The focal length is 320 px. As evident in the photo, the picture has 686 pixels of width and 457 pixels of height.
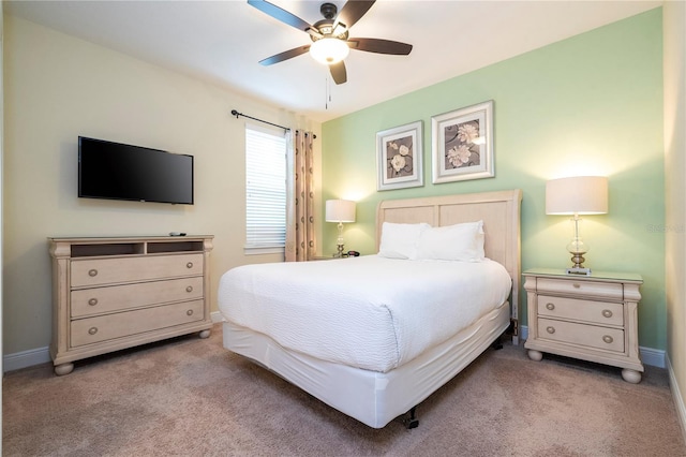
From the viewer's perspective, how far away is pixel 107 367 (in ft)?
8.09

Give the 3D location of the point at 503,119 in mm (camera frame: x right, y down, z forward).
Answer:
(1578, -1071, 3158)

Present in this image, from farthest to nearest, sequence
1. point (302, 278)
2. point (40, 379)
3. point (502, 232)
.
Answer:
point (502, 232) → point (40, 379) → point (302, 278)

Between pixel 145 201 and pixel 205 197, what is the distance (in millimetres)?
640

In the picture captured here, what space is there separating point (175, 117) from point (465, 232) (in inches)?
123

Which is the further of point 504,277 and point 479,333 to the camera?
point 504,277

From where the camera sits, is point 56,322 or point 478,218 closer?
point 56,322

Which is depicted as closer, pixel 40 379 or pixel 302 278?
pixel 302 278

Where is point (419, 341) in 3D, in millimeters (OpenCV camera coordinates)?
(375, 553, 1569)

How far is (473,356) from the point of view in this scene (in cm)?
221

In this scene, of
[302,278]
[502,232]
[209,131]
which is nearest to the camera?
[302,278]

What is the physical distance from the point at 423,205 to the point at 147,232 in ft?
9.36

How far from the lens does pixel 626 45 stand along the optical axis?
254 centimetres

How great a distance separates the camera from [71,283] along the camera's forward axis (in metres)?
2.38

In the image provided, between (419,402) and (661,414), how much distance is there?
4.50 feet

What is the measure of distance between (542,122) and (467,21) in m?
1.14

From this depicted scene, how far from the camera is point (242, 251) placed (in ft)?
12.8

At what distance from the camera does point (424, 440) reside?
1.58 metres

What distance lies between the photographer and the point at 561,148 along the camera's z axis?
2.84 meters

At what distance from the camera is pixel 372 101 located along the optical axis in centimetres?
412

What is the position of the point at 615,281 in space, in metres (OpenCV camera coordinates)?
(1.88, 0.37, 2.22)

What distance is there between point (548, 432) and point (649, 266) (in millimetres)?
1706

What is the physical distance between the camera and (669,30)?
215 cm
